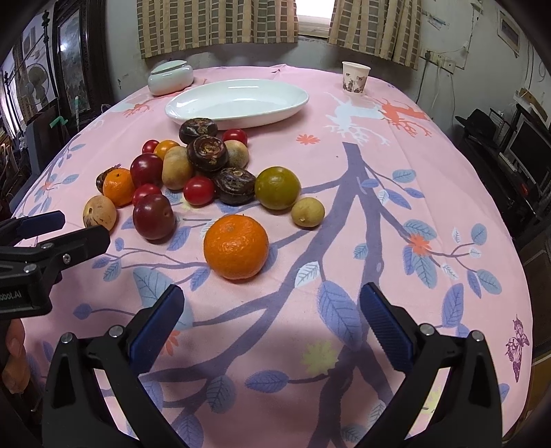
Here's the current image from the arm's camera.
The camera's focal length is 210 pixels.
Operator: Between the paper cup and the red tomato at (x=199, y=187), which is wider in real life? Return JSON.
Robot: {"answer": "paper cup"}
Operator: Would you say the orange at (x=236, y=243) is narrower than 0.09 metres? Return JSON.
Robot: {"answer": true}
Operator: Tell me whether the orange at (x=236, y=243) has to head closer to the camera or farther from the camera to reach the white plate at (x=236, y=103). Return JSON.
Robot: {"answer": "farther"}
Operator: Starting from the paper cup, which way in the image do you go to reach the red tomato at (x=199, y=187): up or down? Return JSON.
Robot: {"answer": "down"}
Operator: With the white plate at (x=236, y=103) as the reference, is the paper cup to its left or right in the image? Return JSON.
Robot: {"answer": "right"}
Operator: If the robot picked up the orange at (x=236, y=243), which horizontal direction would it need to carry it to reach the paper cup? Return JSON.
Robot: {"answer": "right"}
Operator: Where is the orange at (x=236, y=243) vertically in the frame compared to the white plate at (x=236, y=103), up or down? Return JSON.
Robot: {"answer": "down"}
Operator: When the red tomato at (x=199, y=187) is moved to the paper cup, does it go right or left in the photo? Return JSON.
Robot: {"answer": "right"}
